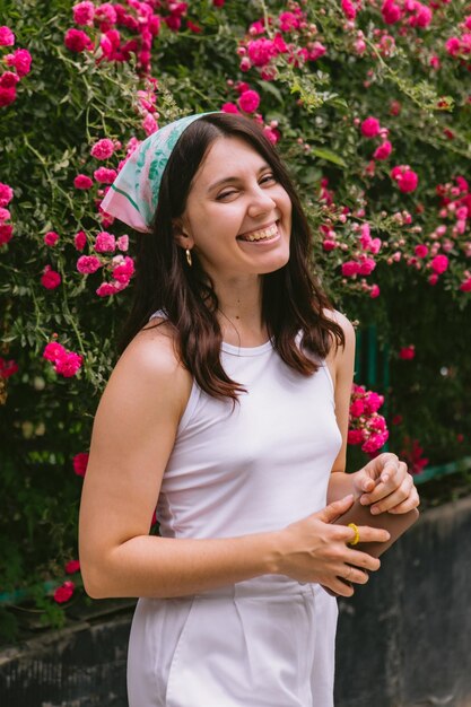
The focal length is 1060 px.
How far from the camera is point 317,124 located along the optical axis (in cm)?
318

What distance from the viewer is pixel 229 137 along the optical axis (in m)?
2.04

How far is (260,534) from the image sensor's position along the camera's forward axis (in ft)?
6.13

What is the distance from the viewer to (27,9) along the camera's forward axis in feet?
8.77

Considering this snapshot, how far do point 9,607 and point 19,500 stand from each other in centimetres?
32

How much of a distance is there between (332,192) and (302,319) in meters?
1.08

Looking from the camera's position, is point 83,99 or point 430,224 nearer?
point 83,99

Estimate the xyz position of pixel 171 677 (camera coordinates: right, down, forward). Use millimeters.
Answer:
(-117, 590, 1940)

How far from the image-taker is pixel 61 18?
269 centimetres

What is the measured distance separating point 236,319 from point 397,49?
1.51 m

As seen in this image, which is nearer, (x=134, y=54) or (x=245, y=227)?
(x=245, y=227)

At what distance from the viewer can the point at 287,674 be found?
201cm

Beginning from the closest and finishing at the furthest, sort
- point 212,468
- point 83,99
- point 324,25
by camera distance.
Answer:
point 212,468 < point 83,99 < point 324,25

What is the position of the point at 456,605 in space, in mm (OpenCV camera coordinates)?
(905, 1032, 4352)

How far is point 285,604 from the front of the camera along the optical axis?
2.04m

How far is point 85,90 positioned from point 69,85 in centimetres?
4

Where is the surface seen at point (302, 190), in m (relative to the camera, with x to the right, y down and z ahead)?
(0.19, -0.47, 3.06)

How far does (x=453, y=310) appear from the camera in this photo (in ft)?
13.1

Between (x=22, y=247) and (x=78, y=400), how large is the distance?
403 millimetres

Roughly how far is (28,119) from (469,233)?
1.61 metres

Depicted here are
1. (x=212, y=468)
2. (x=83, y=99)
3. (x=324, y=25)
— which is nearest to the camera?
(x=212, y=468)

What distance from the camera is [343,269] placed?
3014 mm
